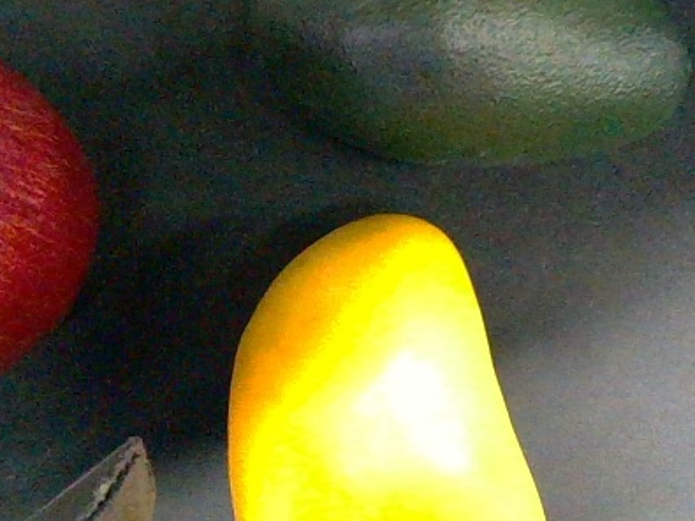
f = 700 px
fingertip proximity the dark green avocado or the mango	The mango
